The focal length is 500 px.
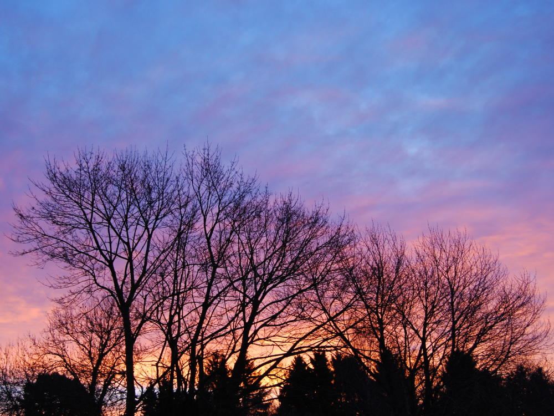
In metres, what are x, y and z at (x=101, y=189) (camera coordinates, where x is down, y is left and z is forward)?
(-0.57, 5.59, 15.80)

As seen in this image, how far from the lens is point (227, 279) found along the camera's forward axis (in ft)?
52.2

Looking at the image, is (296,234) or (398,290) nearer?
(296,234)

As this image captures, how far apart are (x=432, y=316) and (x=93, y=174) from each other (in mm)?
15756

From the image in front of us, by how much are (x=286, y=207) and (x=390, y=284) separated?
755cm

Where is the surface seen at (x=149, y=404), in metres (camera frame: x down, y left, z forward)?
(5.76, 3.74, 14.52)

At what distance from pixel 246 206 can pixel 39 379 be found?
1271cm

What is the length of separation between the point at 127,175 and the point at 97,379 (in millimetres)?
6870

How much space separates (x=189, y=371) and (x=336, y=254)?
586cm

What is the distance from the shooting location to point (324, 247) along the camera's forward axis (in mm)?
16234

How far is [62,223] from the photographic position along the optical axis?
15.2m

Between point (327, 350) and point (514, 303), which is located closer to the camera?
point (327, 350)

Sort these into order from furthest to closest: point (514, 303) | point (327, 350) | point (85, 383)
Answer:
1. point (514, 303)
2. point (85, 383)
3. point (327, 350)

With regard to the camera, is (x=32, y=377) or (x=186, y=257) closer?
(x=186, y=257)

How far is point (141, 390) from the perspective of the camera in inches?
574

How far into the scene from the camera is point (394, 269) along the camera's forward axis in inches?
900

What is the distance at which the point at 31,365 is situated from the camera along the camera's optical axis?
1866cm

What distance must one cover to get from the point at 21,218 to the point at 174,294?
5.18 metres

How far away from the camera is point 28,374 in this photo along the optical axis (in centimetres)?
2281

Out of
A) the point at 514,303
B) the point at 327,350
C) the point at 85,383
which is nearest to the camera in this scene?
the point at 327,350

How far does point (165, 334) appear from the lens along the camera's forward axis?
49.0 feet

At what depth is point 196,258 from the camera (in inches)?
634

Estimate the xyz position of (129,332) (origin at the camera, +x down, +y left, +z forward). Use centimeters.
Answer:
(367, 434, 1462)
